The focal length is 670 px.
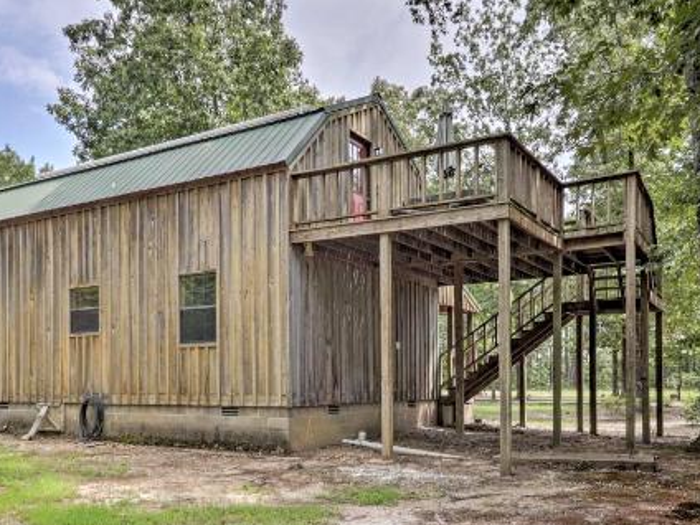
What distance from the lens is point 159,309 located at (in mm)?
12068

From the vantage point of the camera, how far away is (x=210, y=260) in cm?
1173

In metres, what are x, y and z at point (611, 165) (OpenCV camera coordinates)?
(9.42, -3.43, 26.92)

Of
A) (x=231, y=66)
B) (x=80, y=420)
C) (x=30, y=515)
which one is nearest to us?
(x=30, y=515)

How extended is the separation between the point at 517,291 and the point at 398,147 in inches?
719

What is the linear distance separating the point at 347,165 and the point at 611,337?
2226 cm

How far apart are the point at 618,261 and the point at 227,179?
795 cm

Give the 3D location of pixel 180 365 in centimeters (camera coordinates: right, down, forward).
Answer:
(-307, 186, 1171)

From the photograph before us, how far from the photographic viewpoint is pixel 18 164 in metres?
40.6

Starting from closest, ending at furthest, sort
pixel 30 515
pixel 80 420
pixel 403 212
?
1. pixel 30 515
2. pixel 403 212
3. pixel 80 420

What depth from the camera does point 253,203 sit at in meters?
11.5

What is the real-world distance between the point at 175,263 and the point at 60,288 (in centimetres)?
314

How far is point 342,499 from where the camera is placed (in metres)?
7.06

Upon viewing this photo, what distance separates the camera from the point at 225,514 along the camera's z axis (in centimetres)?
596

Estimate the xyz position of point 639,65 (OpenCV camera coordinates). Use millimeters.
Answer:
(2165, -1479, 5707)

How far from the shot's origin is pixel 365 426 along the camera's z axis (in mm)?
12992

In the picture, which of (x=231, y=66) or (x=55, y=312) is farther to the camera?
(x=231, y=66)

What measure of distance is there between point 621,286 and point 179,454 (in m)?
10.7

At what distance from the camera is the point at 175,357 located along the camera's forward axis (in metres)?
11.8

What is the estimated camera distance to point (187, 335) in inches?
463

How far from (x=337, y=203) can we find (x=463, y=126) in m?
18.1

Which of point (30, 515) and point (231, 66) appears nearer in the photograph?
point (30, 515)

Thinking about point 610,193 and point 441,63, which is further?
point 441,63
